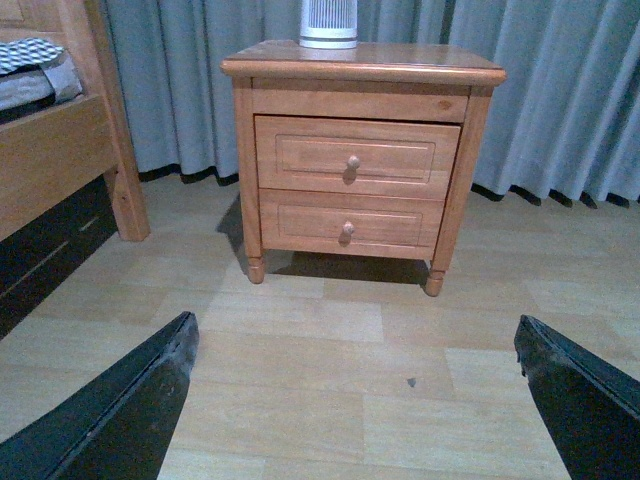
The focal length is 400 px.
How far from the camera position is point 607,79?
1.09m

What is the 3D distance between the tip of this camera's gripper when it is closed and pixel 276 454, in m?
0.56

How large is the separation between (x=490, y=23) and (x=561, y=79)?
0.28 m

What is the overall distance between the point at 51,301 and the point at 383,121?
2.650ft

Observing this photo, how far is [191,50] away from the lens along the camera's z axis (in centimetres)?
112.6

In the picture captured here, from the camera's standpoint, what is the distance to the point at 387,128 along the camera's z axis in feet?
2.38

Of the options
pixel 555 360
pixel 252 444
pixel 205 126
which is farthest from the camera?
pixel 205 126

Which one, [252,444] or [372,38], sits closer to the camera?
[252,444]

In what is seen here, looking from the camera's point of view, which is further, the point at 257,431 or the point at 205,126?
the point at 205,126

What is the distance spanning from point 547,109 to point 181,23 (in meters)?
1.08

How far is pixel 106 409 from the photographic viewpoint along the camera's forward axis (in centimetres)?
6.7

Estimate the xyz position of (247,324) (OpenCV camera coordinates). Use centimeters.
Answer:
(-14.9, 16.3, 82.4)

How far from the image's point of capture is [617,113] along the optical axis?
1.15m

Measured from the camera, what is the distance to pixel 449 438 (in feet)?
2.01

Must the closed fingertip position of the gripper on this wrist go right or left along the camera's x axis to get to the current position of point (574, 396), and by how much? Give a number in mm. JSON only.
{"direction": "right", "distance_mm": 43}

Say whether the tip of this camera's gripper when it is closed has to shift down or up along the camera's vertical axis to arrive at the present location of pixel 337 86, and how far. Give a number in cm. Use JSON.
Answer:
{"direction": "up", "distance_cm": 29.6}

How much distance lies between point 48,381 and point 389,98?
0.77 meters

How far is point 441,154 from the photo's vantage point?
742 millimetres

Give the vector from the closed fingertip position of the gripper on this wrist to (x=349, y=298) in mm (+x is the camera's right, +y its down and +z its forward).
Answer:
(59, 98, 805)

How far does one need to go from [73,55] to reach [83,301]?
52.3 cm

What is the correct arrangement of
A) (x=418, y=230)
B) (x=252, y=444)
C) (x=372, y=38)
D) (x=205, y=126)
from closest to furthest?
1. (x=252, y=444)
2. (x=418, y=230)
3. (x=372, y=38)
4. (x=205, y=126)

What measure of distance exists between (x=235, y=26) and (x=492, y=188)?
3.043ft

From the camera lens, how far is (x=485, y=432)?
2.035ft

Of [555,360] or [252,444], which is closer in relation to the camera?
[555,360]

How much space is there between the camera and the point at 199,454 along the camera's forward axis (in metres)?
0.58

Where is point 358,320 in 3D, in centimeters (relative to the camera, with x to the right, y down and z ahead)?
(8.2, 15.8, 84.5)

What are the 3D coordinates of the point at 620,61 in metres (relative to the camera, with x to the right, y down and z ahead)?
(0.799, -0.489, 1.052)
